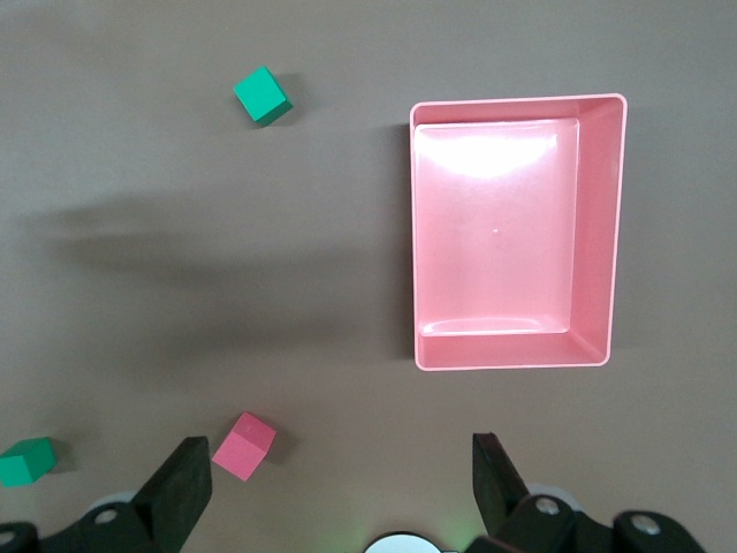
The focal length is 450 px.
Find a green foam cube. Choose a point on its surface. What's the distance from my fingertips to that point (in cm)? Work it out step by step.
Where the fingertips would meet: pixel (341, 440), depth ≈ 16.4 cm
Green foam cube: pixel (259, 92), depth ≈ 54.8 cm
Forward = object depth - fingertip depth = 54.8 - 16.4 = 38.4 cm
Right of the fingertips ≈ -12.7 cm
Down from the fingertips ≈ -28.9 cm
Straight-line distance = sqrt(forward^2 + right^2 + down^2) = sqrt(38.4^2 + (-12.7)^2 + (-28.9)^2) = 49.7 cm
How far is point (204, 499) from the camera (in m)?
0.144
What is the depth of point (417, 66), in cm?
58.1
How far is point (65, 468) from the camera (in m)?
0.732
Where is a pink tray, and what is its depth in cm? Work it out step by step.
Position in the image: (518, 177)
Edges: (414, 234), (616, 230)
Size in pixels = sqrt((616 - 414)^2 + (234 - 230)^2) = 202 px
Real size ≈ 25.3 cm
Depth = focal length * real size / size in pixels = 450 * 25.3 / 202 = 56.4 cm
